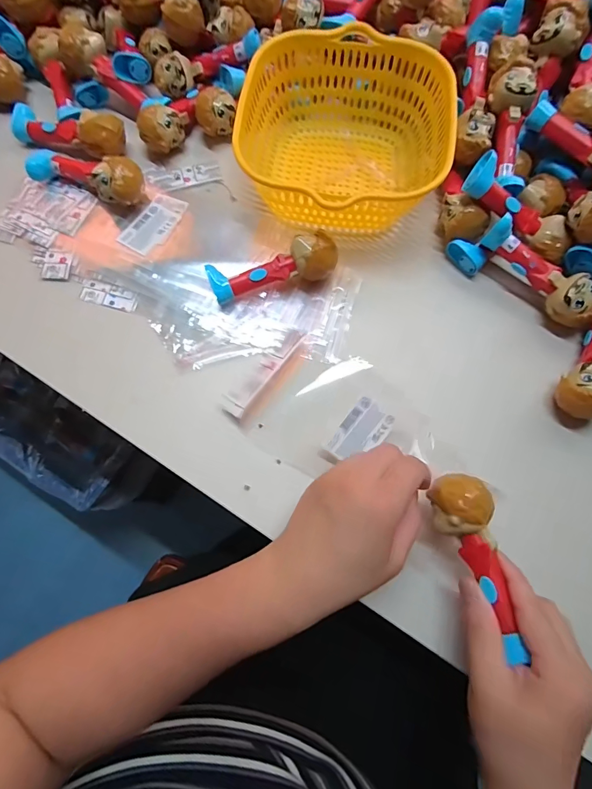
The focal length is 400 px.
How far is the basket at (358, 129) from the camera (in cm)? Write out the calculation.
Endpoints: (233, 129), (457, 129)
Physical span ≈ 22.4 cm
Span in pixels = 457 − 233 = 224 px
Depth = focal length × physical span ÷ span in pixels = 400 × 22.4 ÷ 224 = 40.0 cm
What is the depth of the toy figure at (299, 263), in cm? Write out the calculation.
Endpoints: (209, 283), (338, 252)
Physical span ≈ 12.6 cm
Span in pixels = √((338 − 209)² + (283 − 252)²) = 133 px
Depth = focal length × physical span ÷ span in pixels = 400 × 12.6 ÷ 133 = 37.9 cm
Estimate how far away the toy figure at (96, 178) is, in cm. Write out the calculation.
Endpoints: (25, 159), (144, 187)
Physical span ≈ 12.5 cm
Span in pixels = √((144 − 25)² + (187 − 159)²) = 122 px
Depth = focal length × physical span ÷ span in pixels = 400 × 12.5 ÷ 122 = 41.0 cm
